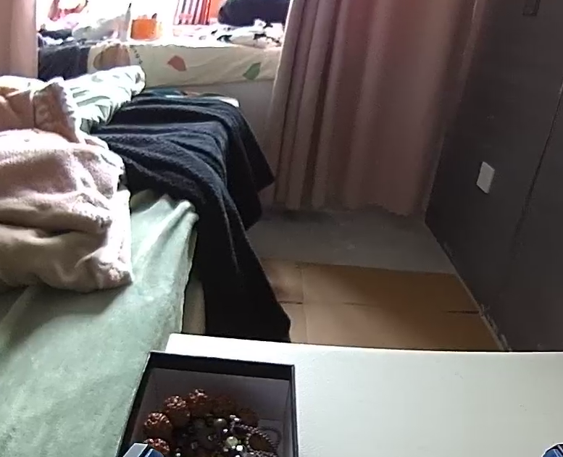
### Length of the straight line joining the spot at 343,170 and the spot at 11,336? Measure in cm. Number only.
144.0

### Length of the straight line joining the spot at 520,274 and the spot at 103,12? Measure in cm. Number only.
231.6

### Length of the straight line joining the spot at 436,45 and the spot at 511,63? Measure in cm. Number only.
31.9

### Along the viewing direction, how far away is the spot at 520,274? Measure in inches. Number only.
41.9

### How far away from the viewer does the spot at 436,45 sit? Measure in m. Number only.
1.438

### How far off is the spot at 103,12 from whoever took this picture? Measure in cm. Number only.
208.4

